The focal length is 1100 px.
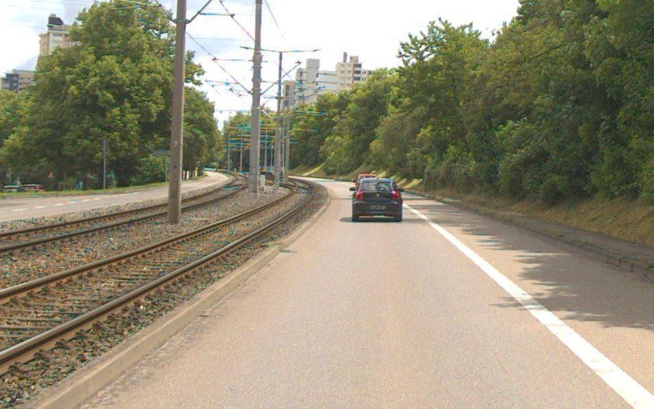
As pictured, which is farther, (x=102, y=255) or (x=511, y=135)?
(x=511, y=135)

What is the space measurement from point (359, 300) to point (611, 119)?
2200 centimetres

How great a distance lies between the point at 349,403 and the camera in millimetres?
7447

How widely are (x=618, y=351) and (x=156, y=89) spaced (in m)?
71.1

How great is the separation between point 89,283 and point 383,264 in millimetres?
5416

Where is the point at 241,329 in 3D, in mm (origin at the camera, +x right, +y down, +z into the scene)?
(-849, 1185, 11103)

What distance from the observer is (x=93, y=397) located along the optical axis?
765 cm

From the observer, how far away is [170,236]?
2761cm

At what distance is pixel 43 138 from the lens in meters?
77.4

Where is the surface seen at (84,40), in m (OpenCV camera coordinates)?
(-17.45, -11.33, 80.70)

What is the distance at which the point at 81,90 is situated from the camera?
251 ft

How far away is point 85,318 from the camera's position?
1295 centimetres

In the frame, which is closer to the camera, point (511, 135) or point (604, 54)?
point (604, 54)

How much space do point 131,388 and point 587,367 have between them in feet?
11.9

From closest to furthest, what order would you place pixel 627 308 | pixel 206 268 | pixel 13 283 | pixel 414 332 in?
pixel 414 332, pixel 627 308, pixel 13 283, pixel 206 268

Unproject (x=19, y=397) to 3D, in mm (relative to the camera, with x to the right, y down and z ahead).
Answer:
(-1960, 1174, 7253)

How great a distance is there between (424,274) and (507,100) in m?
29.3

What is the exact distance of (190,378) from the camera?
841cm

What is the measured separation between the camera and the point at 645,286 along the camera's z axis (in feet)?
52.1

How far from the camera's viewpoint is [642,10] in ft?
89.1

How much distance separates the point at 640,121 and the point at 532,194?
16.7m

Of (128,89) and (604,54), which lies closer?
(604,54)

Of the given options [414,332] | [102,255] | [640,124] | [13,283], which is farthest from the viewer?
[640,124]
